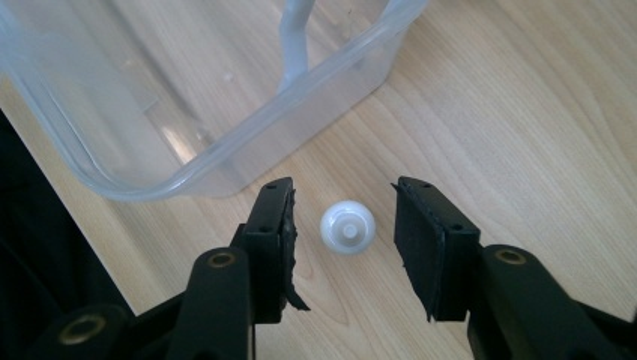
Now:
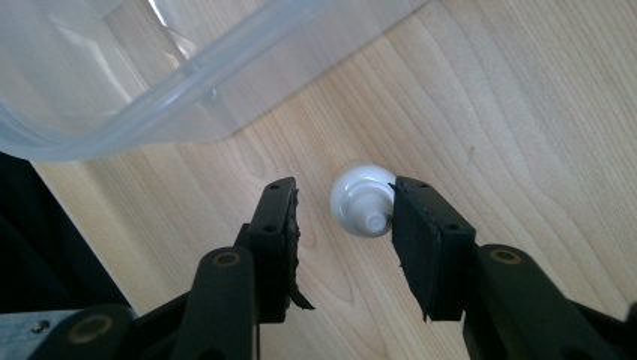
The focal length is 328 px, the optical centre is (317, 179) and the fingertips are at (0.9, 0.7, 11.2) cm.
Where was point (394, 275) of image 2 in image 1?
[381, 296]
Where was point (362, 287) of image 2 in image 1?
[355, 310]
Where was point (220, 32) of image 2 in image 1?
[234, 121]
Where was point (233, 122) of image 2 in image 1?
[242, 181]
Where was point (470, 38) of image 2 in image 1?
[415, 107]
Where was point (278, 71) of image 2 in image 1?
[276, 141]
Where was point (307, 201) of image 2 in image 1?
[303, 239]
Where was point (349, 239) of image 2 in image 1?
[340, 268]
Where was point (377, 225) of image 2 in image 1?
[365, 238]
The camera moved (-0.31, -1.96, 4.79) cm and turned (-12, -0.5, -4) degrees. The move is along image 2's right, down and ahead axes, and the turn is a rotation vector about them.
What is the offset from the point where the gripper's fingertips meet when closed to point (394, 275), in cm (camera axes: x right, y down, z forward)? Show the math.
Match in image 1: (381, 296)
Lens distortion: small
Without the rotation = (381, 296) rotated by (12, 0.5, 4) degrees = (375, 227)
Parallax in y = 227 - 275 = -48 px
Pixels from centre = 227 - 179 = 48 px
Depth = (focal length · move down - pixels from centre · move ahead) / parallax = (328 · (-1.96) - 48 · 4.79) / (-48) = (-642.88 - 229.92) / (-48) = -872.8 / (-48) = 18.2 cm
Right of the camera = (x - centre x) · depth / focal length = (394 - 317) · 18.2 / 328 = 4.3 cm
Down from the camera = (y - centre y) · depth / focal length = (275 - 179) · 18.2 / 328 = 5.3 cm
Offset = (right, down, depth) - fingertips = (4.3, 5.3, 18.2) - (0.9, 0.7, 11.2) = (3.4, 4.6, 7.0) cm
Between the fingers? no
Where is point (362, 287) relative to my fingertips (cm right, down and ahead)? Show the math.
Match in image 1: (355, 310)
Lens distortion: small
Without the rotation = (355, 310) rotated by (12, 0.5, 4) degrees = (349, 238)
Parallax in y = 238 - 287 = -49 px
Pixels from centre = 238 - 179 = 59 px
Depth = (focal length · move down - pixels from centre · move ahead) / parallax = (328 · (-1.96) - 59 · 4.79) / (-49) = (-642.88 - 282.61) / (-49) = -925.49 / (-49) = 18.9 cm
Right of the camera = (x - centre x) · depth / focal length = (362 - 317) · 18.9 / 328 = 2.6 cm
Down from the camera = (y - centre y) · depth / focal length = (287 - 179) · 18.9 / 328 = 6.2 cm
Offset = (right, down, depth) - fingertips = (2.6, 6.2, 18.9) - (0.9, 0.7, 11.2) = (1.7, 5.5, 7.7) cm
Between the fingers? no
